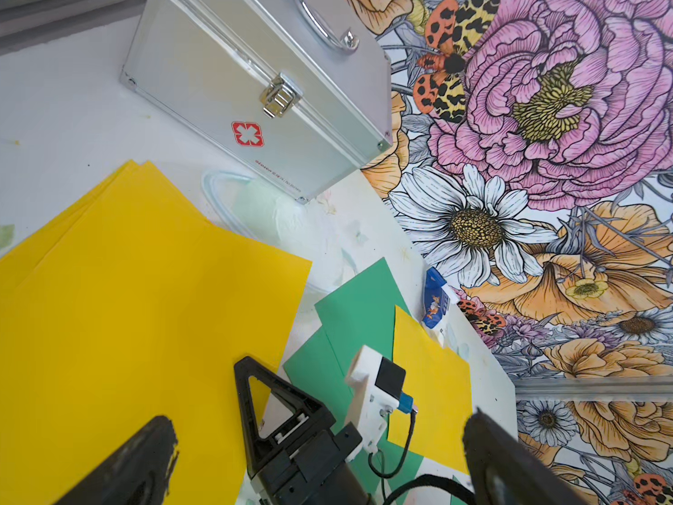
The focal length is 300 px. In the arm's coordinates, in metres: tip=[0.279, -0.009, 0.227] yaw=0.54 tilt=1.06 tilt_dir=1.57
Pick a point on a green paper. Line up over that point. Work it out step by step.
Green paper: pixel (355, 312)
Going straight down, the gripper lands at: (141, 408)
Offset right in the picture ≈ 0.277 m
Offset up in the picture ≈ 0.115 m
Picture right, in the arm's axes = (cos(yaw), sin(yaw)) = (cos(0.54), sin(0.54)) = (0.858, 0.514)
Picture up, in the arm's axes = (-sin(yaw), cos(yaw)) = (-0.514, 0.858)
Move = offset right · picture right + offset up · picture up = 0.277 · (0.858, 0.514) + 0.115 · (-0.514, 0.858) = (0.179, 0.241) m
Target = tip + move = (0.279, -0.009) + (0.179, 0.241) = (0.458, 0.232) m
Length of the move = √(0.179² + 0.241²) = 0.300 m
Lined up before moving (within 0.02 m)? 0.300 ≥ 0.02, so no
